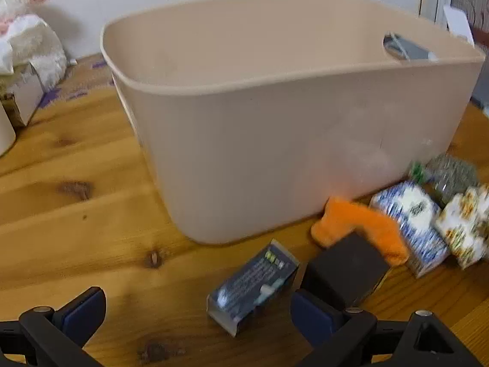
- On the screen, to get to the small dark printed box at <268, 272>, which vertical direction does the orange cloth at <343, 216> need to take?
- Down.
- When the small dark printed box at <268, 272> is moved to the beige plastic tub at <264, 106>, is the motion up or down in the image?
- Up.
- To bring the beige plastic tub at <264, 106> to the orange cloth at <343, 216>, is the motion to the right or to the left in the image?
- Right.
